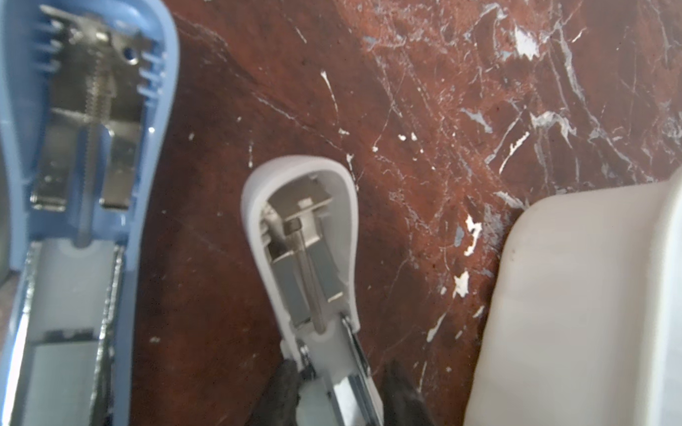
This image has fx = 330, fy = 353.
Query: How far off is the small blue stapler at 77,142 from whoever took this picture? In cm, please. No need to be exact. Leave out the unit.
Result: 7
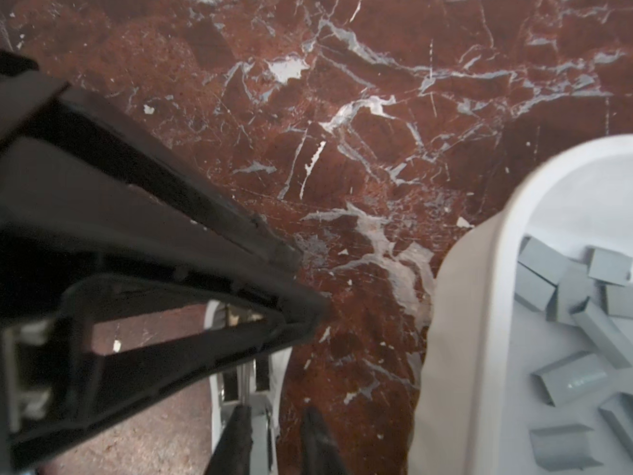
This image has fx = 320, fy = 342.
Query: How far off is point 324,70 from whoever took this picture? In cm, please. No need to be exact. Leave out the unit.
Result: 18
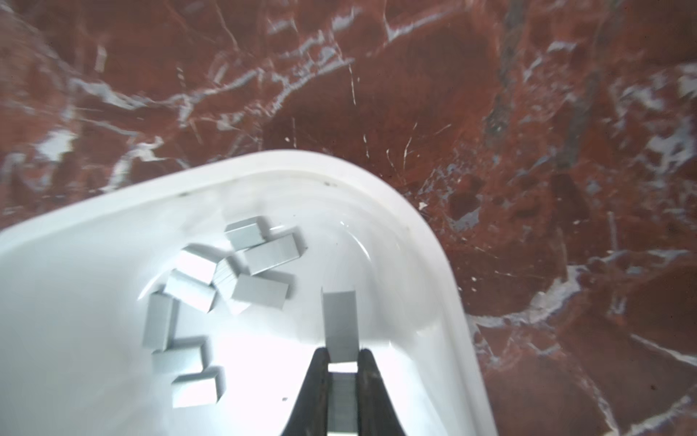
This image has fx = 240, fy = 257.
Query: How far off is point 289,343 from whoever took this picture? In cm, please. No need to be exact. Leave out the unit.
Result: 13
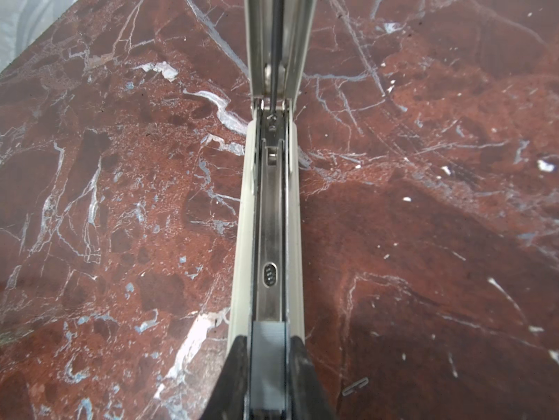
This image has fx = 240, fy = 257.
Query: How far off is point 498,151 from whoever took this picture? In cm, please. No need to be exact. Leave out the unit.
Result: 13
